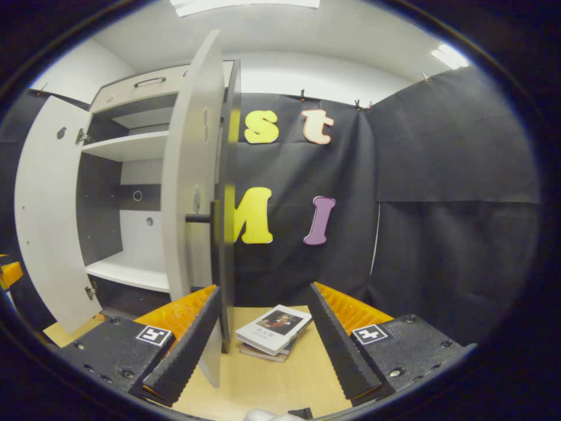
From the camera, how far is the surface at (349, 102)?
1: 174.8 centimetres 2: 325.0 centimetres 3: 94.0 centimetres 4: 50.6 centimetres
3: 94.0 centimetres
am i right that the surface at (314, 141) is further from camera than the surface at (133, 242)
1: No 2: Yes
2: Yes
I want to know how far the surface at (326, 338) is from the camera.
1: 8.7 centimetres 2: 4.0 centimetres
1: 8.7 centimetres
